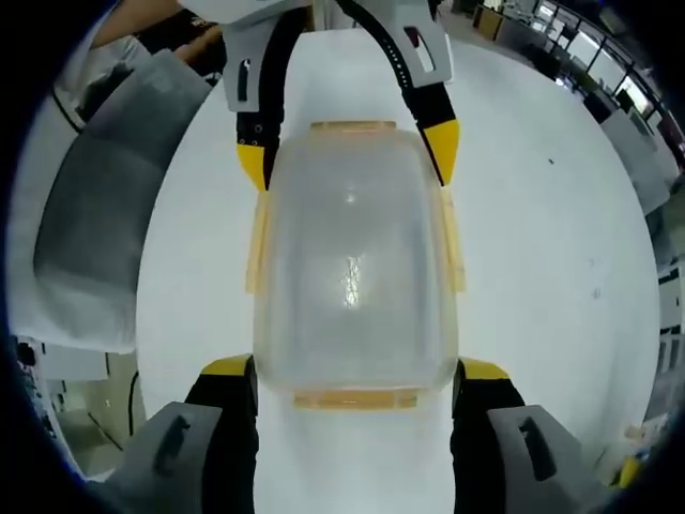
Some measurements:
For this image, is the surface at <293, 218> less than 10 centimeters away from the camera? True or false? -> False.
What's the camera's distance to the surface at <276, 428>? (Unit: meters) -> Roughly 0.151 meters.
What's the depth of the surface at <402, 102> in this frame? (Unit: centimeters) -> The depth is 24.8 centimeters.
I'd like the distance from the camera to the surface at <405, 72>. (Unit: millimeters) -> The depth is 78 millimeters.
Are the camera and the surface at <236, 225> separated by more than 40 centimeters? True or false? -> False.
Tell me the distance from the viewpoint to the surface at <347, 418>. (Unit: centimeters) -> I'd estimate 15.4 centimeters.
